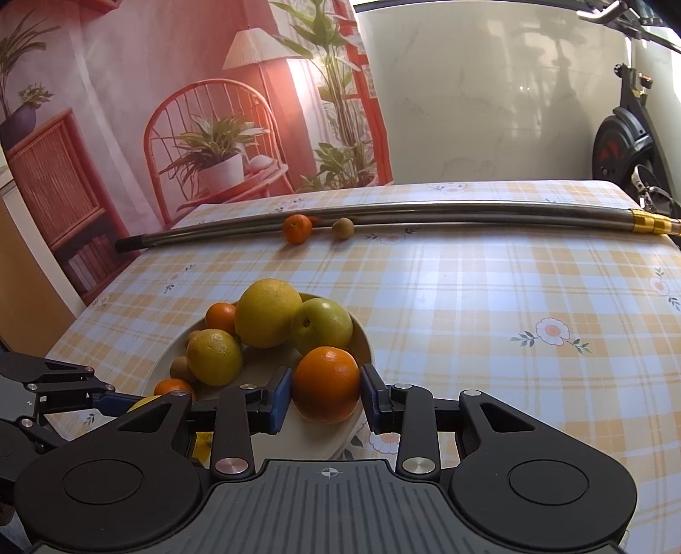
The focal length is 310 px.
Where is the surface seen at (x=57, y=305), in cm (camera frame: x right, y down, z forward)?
(-103.3, 2.8, 90.2)

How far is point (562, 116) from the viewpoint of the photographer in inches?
36.26

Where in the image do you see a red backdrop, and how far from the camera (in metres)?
(127, 85), 0.545 metres

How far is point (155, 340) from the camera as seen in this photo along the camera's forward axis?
13.23 inches

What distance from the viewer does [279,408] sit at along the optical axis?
4.03 inches

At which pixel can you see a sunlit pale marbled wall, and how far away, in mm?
(489, 85), 981 mm

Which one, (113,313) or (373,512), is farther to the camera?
(113,313)

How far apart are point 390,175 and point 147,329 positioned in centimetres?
118.8

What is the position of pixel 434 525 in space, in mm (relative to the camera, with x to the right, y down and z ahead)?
(18, 37, 40)

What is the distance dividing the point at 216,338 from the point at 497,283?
25.2 centimetres

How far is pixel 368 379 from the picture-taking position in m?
0.122

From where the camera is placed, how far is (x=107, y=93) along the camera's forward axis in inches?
20.41

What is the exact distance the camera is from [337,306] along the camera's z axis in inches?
9.17

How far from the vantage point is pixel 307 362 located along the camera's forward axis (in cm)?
13.7

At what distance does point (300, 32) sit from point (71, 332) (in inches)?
41.56

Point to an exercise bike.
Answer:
[626,141]

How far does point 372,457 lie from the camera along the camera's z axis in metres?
0.178

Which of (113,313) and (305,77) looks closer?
(113,313)

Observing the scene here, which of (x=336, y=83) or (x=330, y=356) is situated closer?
(x=330, y=356)

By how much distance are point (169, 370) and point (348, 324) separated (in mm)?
170
